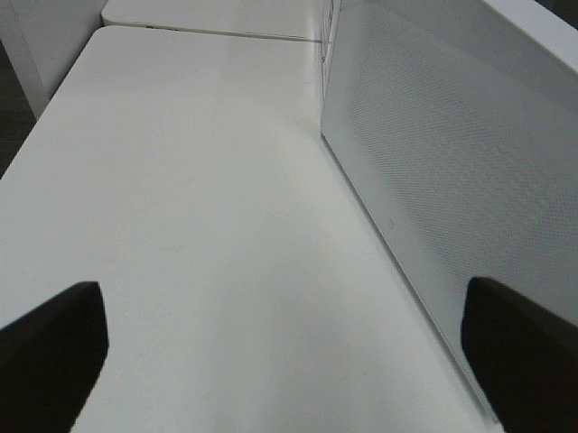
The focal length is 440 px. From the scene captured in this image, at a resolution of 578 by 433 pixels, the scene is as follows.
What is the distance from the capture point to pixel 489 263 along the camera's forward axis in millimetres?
295

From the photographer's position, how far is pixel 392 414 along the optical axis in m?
0.336

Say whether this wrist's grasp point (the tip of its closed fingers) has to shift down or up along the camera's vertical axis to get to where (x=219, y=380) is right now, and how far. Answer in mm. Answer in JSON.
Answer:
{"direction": "down", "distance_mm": 110}

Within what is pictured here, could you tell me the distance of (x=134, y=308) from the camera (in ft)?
1.251

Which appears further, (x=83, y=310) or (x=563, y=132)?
(x=563, y=132)

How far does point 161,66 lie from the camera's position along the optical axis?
0.622 metres

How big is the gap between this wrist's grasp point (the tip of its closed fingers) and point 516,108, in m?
0.194

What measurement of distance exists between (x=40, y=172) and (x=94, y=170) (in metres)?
0.055

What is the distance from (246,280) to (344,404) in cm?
13.2

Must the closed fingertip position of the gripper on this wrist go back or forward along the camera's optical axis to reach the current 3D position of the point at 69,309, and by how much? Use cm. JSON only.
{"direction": "back", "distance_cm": 2.0}

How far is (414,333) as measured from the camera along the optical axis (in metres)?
0.379

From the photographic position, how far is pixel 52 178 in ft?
1.560

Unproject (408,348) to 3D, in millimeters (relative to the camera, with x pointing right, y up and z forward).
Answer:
(100, -125, 370)

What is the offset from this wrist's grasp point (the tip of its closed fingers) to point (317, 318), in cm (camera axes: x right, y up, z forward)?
(2.6, -7.3, 26.3)

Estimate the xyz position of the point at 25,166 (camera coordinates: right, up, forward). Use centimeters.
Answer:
(-28.2, 3.3, 48.5)

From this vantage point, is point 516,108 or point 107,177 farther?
point 107,177

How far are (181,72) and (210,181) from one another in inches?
8.34

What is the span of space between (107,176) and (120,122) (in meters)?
0.091

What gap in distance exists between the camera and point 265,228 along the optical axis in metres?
0.444

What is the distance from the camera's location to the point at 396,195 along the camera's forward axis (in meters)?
0.396

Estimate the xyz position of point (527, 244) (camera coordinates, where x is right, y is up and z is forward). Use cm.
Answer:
(13.8, -2.7, 25.9)

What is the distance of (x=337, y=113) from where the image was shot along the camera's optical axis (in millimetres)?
484

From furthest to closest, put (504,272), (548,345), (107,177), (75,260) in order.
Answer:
(107,177)
(75,260)
(504,272)
(548,345)

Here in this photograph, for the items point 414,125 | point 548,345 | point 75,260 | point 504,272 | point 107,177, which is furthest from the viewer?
point 107,177

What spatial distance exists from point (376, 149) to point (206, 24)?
1.376 ft

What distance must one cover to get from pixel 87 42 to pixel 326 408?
59.9 centimetres

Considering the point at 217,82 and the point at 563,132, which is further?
the point at 217,82
